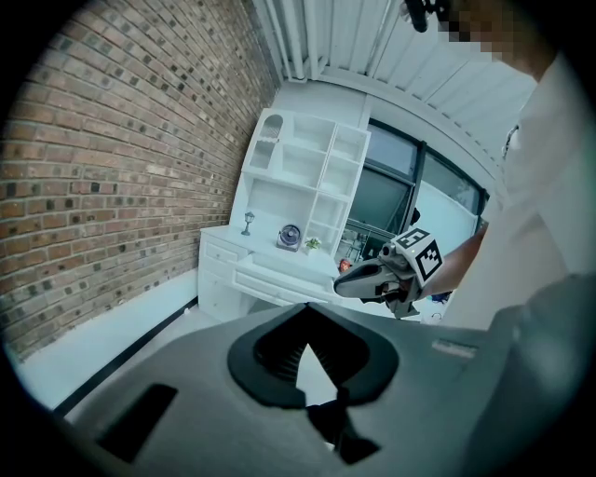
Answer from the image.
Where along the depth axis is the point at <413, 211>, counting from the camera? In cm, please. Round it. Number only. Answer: 159
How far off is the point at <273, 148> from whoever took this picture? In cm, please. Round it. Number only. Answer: 107
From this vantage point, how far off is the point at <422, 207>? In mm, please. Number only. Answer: 1652
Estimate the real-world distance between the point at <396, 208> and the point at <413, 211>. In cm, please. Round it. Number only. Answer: 23
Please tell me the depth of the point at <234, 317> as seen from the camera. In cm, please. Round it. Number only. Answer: 97
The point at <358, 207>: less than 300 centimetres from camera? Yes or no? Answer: yes
